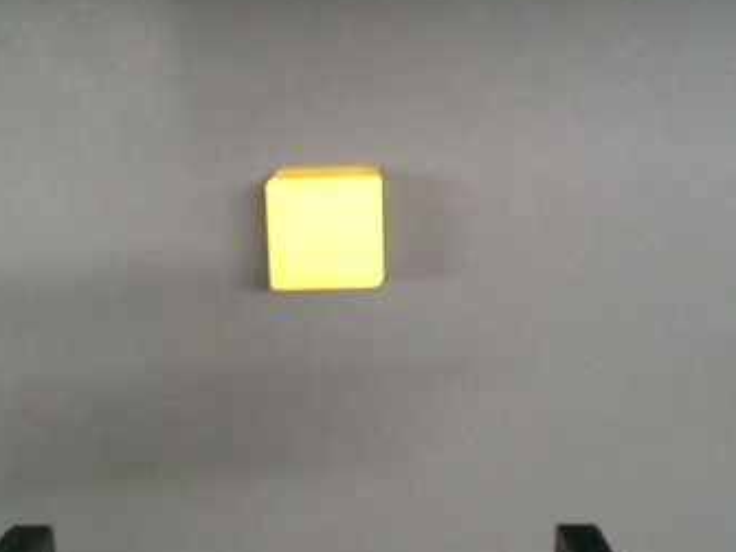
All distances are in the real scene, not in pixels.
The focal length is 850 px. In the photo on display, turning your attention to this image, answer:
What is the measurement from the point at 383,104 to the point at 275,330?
0.127 m

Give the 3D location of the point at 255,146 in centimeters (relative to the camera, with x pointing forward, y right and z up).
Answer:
(41.7, -5.5, 6.4)

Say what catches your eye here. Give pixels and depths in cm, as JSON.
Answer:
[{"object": "block", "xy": [324, 227], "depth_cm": 37.4}]

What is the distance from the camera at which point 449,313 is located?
1.435 feet

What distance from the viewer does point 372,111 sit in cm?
41.5

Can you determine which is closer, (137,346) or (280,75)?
(280,75)

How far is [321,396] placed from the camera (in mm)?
445

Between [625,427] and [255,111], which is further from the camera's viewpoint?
[625,427]

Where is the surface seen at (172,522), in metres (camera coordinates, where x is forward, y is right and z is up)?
(0.458, -0.106, -0.132)

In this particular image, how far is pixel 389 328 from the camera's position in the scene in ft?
1.438

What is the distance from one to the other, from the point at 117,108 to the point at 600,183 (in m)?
0.242

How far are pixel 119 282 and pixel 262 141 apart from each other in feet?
0.336

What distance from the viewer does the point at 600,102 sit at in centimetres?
41.7

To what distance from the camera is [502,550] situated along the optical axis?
1.531 ft

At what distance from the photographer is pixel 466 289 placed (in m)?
0.435

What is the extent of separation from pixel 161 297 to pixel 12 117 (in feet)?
0.377

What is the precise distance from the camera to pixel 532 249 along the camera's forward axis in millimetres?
432

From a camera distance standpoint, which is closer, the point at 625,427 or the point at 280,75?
the point at 280,75
